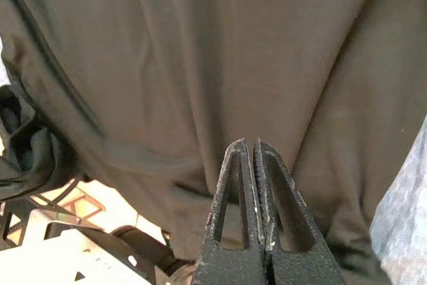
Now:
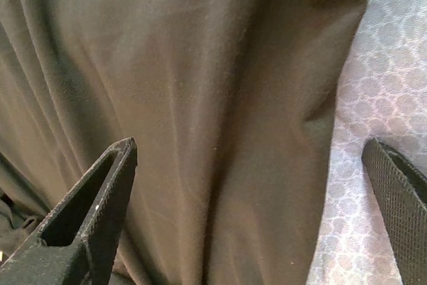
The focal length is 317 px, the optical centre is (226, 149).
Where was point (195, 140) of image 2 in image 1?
[331, 19]
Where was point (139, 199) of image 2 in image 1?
[234, 99]
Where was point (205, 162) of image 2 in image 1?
[336, 40]
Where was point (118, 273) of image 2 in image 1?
[179, 188]
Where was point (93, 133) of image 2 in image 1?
[204, 28]
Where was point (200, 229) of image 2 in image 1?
[307, 114]
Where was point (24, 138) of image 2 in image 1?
[96, 52]
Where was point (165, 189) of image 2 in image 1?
[273, 81]
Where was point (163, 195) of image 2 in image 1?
[268, 88]
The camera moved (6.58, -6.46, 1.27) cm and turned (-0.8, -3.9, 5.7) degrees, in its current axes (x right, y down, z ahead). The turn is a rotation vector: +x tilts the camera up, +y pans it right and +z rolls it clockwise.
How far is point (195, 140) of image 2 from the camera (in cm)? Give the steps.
In image 1: (331, 19)
Lens distortion: small
With the camera's turn undone = (331, 19) rotated by (0.8, 3.9, -5.7) degrees = (342, -1)
Parallax in x = 342 - 195 = 147 px
Pixels from centre = 342 - 226 = 116 px
Depth = (focal length * move right - pixels from centre * move ahead) / parallax = (317 * 6.58 - 116 * 1.27) / 147 = (2085.86 - 147.32) / 147 = 1938.54 / 147 = 13.2 cm
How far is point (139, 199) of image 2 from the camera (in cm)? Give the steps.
In image 1: (234, 99)
Lens distortion: small
With the camera's turn undone = (234, 99) rotated by (0.8, 3.9, -5.7) degrees = (250, 93)
Parallax in x = 250 - 139 = 111 px
Pixels from centre = 250 - 226 = 24 px
Depth = (focal length * move right - pixels from centre * move ahead) / parallax = (317 * 6.58 - 24 * 1.27) / 111 = (2085.86 - 30.48) / 111 = 2055.38 / 111 = 18.5 cm
